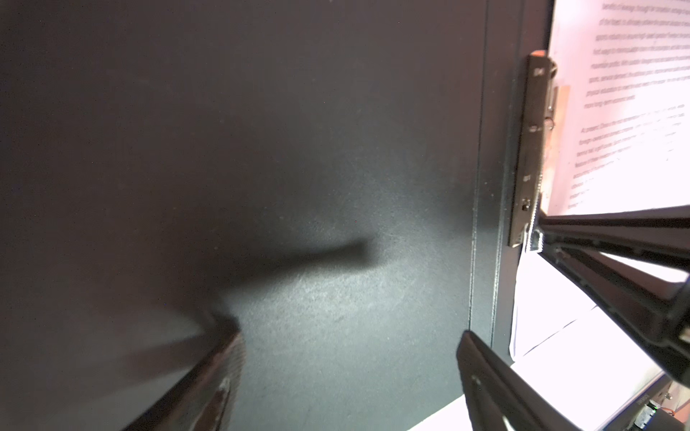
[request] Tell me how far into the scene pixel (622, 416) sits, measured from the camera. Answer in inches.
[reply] 14.3
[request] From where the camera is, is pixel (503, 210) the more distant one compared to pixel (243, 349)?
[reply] yes
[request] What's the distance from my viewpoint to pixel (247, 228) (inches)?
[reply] 3.4
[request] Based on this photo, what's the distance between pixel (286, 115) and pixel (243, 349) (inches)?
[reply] 3.3
